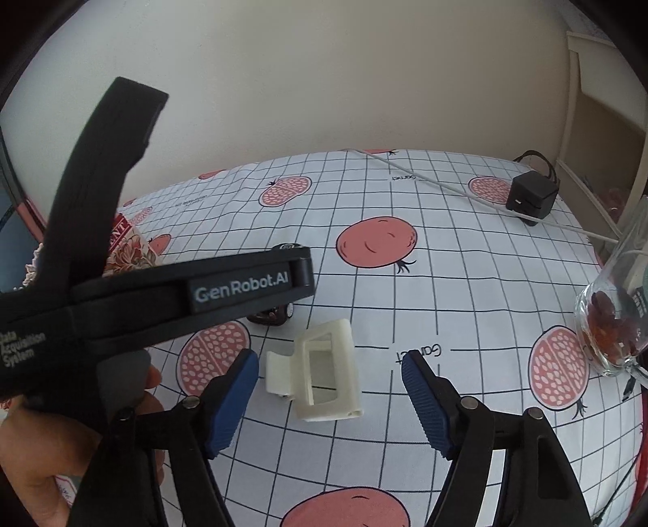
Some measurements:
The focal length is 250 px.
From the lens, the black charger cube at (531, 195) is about 174 mm away.
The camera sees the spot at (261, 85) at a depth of 310 mm.
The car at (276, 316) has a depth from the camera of 166 mm.
